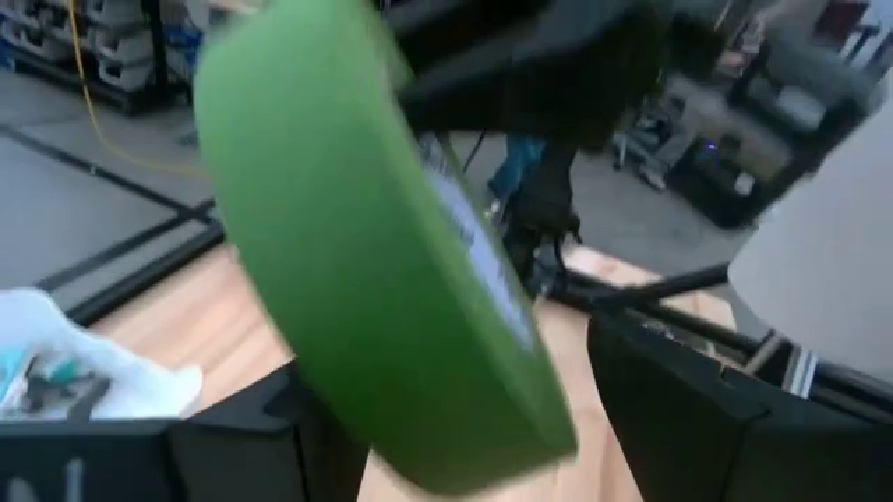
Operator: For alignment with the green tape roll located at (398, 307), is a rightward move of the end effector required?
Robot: No
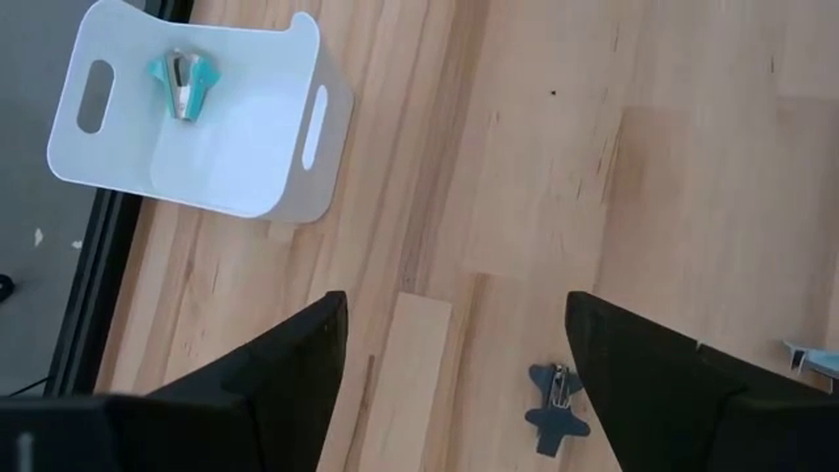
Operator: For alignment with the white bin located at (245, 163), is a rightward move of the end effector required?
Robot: No
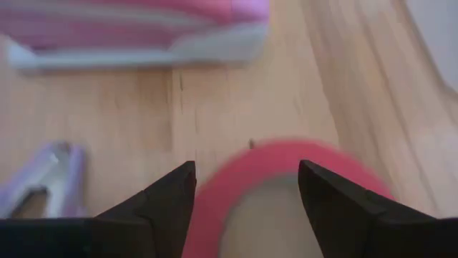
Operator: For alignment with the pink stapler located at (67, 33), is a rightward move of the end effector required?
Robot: No
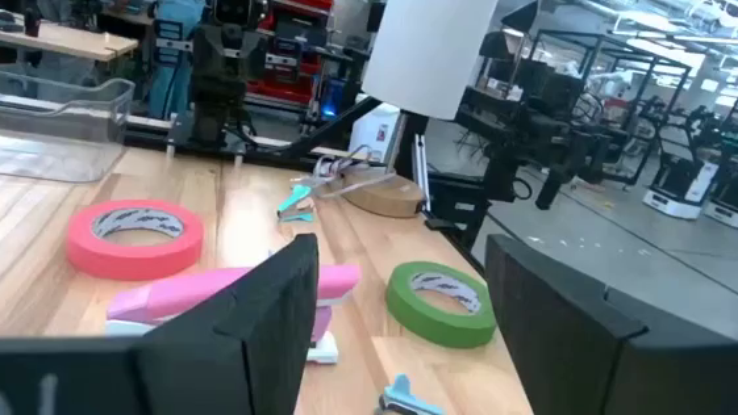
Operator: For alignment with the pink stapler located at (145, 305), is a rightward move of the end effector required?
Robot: No
